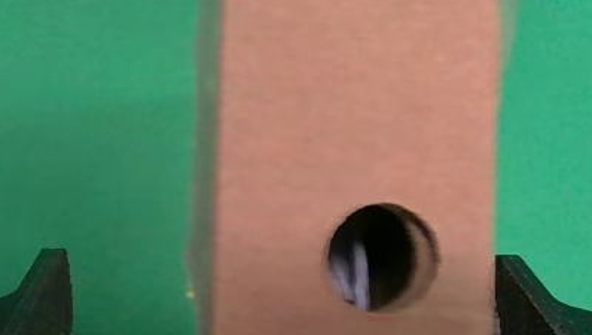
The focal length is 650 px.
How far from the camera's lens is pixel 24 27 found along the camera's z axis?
350mm

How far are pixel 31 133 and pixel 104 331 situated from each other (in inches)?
4.46

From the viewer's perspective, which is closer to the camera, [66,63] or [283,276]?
[283,276]

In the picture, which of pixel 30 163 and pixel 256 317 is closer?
pixel 256 317

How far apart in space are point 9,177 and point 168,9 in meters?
0.12

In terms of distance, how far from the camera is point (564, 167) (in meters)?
0.37

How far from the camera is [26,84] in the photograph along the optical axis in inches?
13.58

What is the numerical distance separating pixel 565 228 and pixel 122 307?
24.5 centimetres

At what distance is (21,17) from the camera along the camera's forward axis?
35.0 centimetres

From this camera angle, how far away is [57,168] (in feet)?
1.11

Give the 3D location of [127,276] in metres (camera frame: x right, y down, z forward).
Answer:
(-0.090, 0.058, 0.336)

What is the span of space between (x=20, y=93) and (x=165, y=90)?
0.258 feet

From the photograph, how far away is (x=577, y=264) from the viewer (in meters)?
0.36

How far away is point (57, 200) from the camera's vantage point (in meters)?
0.34

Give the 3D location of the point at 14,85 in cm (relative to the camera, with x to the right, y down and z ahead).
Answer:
(-15.3, -4.4, 34.4)

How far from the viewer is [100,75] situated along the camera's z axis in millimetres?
349
